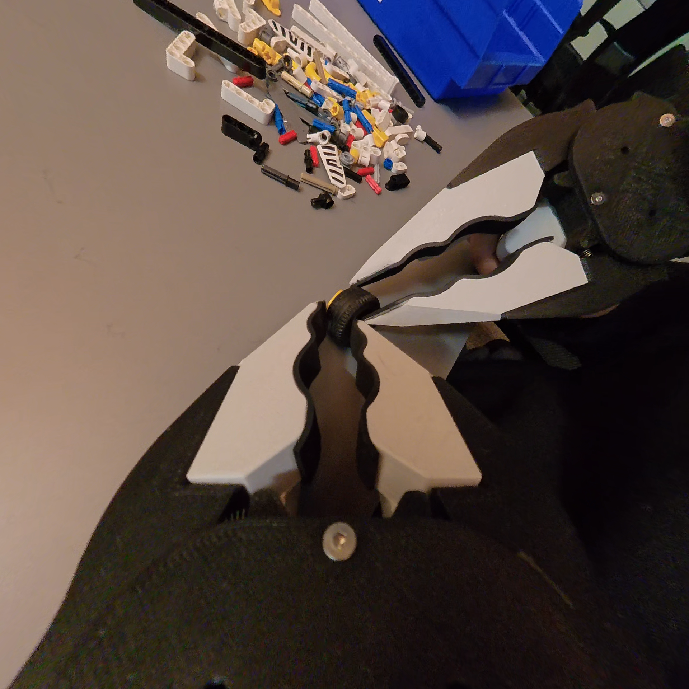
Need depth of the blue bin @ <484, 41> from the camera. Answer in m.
0.260 m
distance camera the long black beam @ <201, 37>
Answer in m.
0.181 m
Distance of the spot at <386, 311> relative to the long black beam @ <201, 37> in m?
0.211 m
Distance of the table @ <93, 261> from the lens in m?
0.122 m
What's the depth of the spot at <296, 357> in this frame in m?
0.101 m
